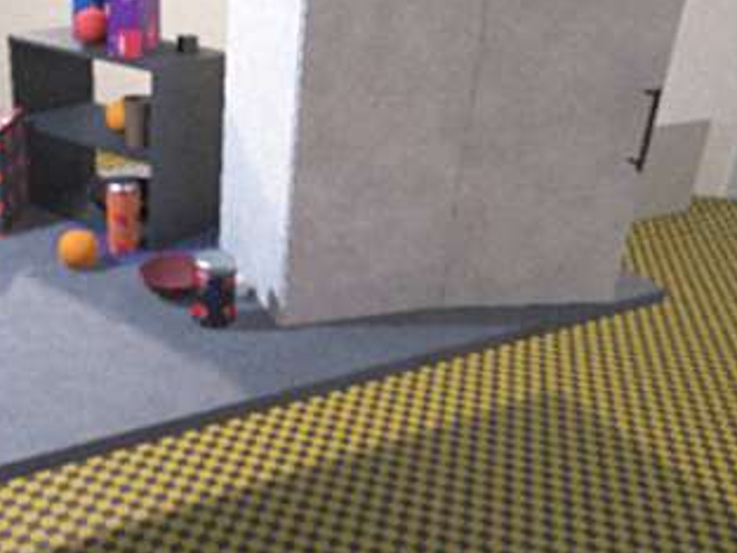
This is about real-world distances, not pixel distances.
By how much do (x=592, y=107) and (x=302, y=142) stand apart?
0.46 metres

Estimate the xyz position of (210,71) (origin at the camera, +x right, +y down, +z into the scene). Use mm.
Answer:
(-286, -373, 1486)

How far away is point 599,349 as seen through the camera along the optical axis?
9.346 ft

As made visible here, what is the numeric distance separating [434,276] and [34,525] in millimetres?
1080

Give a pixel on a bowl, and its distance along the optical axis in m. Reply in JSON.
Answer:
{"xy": [168, 274], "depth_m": 1.409}

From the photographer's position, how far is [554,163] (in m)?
1.37

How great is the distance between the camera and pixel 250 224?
139.2 centimetres

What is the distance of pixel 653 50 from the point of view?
4.378ft

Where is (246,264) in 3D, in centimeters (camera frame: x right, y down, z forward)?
(-21.3, -2.2, 143.6)

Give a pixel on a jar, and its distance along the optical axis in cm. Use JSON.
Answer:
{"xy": [215, 290], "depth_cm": 125.1}

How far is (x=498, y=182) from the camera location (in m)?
1.36

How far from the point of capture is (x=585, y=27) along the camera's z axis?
4.217 ft

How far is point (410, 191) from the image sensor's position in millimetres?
1317

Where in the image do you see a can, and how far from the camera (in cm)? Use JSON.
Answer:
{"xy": [123, 217], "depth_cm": 144.9}

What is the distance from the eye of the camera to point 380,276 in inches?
53.62
